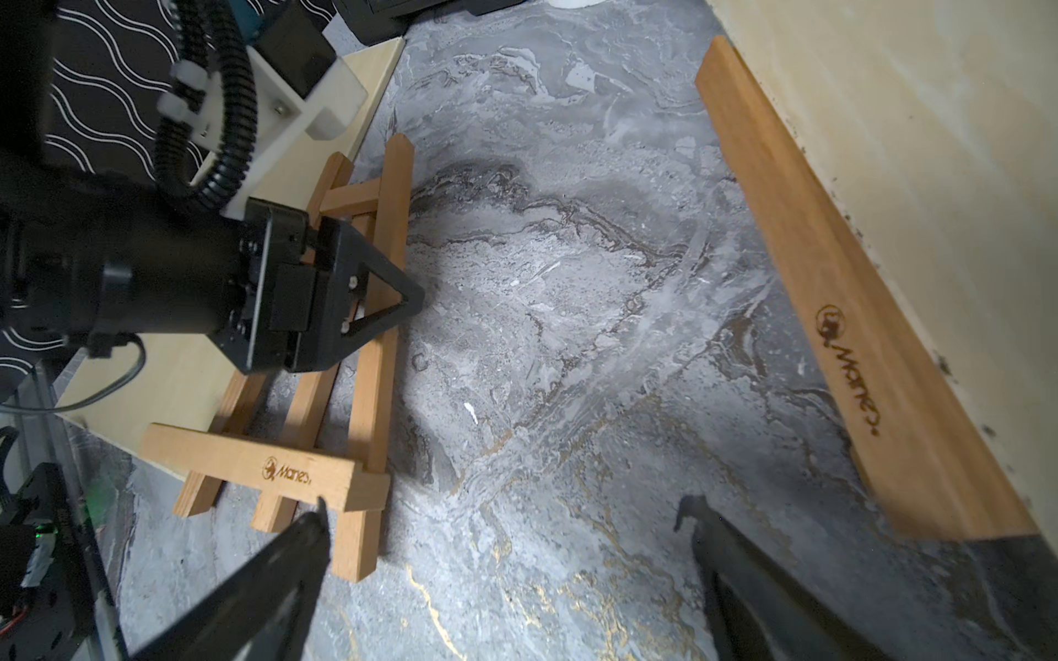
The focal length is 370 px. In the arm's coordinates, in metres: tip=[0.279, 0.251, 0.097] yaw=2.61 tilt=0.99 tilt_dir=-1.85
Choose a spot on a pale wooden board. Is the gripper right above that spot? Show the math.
Pale wooden board: at (912, 90)
Spot straight below the gripper: (582, 534)
Offset right in the image ~ 0.119 m
Offset up in the image ~ 0.101 m
Image right, in the arm's axes = (cos(yaw), sin(yaw)) = (cos(2.61), sin(2.61)) = (-0.862, 0.507)
Image up, in the arm's axes = (-sin(yaw), cos(yaw)) = (-0.507, -0.862)
Move = offset right * image right + offset up * image up = 0.119 * (-0.862, 0.507) + 0.101 * (-0.507, -0.862) = (-0.154, -0.027) m
Target = tip + move = (0.279, 0.251) + (-0.154, -0.027) = (0.125, 0.224) m
Distance to move = sqrt((-0.154)**2 + (-0.027)**2) = 0.156 m
Lined up (within 0.02 m)? 0.156 >= 0.02, so no
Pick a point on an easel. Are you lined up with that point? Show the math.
Easel: at (281, 466)
Spot straight below the gripper: (582, 534)
Offset right in the image ~ -0.145 m
Offset up in the image ~ 0.027 m
Image right, in the arm's axes = (cos(yaw), sin(yaw)) = (cos(2.61), sin(2.61)) = (-0.862, 0.507)
Image up, in the arm's axes = (-sin(yaw), cos(yaw)) = (-0.507, -0.862)
Move = offset right * image right + offset up * image up = -0.145 * (-0.862, 0.507) + 0.027 * (-0.507, -0.862) = (0.111, -0.097) m
Target = tip + move = (0.279, 0.251) + (0.111, -0.097) = (0.390, 0.154) m
Distance to move = sqrt(0.111**2 + (-0.097)**2) = 0.147 m
Lined up (within 0.02 m)? 0.147 >= 0.02, so no
